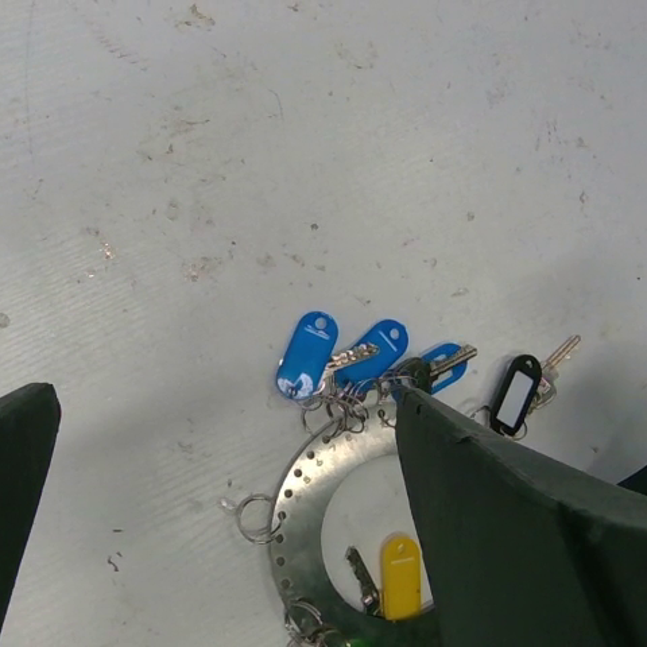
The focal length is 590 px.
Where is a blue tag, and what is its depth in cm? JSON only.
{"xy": [305, 360], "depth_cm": 30.3}
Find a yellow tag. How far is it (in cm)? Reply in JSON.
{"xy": [401, 560], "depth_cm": 30.9}
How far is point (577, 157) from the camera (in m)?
0.35
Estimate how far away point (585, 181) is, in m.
0.35
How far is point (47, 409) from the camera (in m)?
0.14
